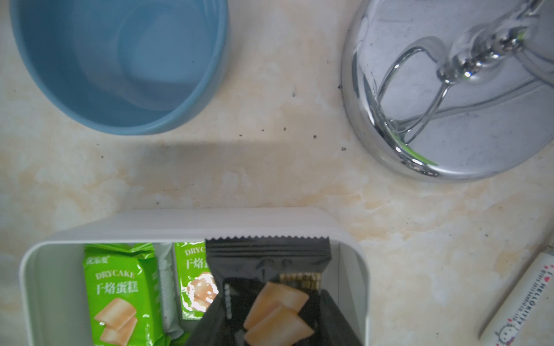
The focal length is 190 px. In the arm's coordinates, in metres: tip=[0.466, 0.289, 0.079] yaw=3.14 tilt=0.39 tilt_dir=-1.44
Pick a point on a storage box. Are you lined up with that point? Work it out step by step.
Storage box: at (50, 270)
Spot straight below the gripper: (274, 290)
Offset right in the picture ~ -0.129 m
Offset up in the picture ~ 0.000 m
Picture right, in the arm's axes = (cos(yaw), sin(yaw)) = (cos(3.14), sin(3.14)) = (-1.000, 0.002)
Picture up, in the arm's axes = (-sin(yaw), cos(yaw)) = (-0.002, -1.000)
Move = offset right * picture right + offset up * picture up = -0.129 * (-1.000, 0.002) + 0.000 * (-0.002, -1.000) = (0.129, 0.000) m
Target = tip + move = (0.466, 0.289) + (0.129, 0.000) = (0.595, 0.289) m
Distance to move = sqrt(0.129**2 + 0.000**2) = 0.129 m
Lined up (within 0.02 m)? 0.129 >= 0.02, so no
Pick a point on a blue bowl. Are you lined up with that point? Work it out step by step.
Blue bowl: at (125, 61)
Spot straight below the gripper: (274, 290)
Offset right in the picture ~ -0.110 m
Offset up in the picture ~ 0.126 m
Picture right, in the arm's axes = (cos(yaw), sin(yaw)) = (cos(3.14), sin(3.14)) = (-1.000, 0.002)
Picture up, in the arm's axes = (-sin(yaw), cos(yaw)) = (-0.002, -1.000)
Move = offset right * picture right + offset up * picture up = -0.110 * (-1.000, 0.002) + 0.126 * (-0.002, -1.000) = (0.110, -0.126) m
Target = tip + move = (0.466, 0.289) + (0.110, -0.126) = (0.576, 0.163) m
Distance to move = sqrt(0.110**2 + (-0.126)**2) = 0.167 m
Lined up (within 0.02 m)? 0.167 >= 0.02, so no
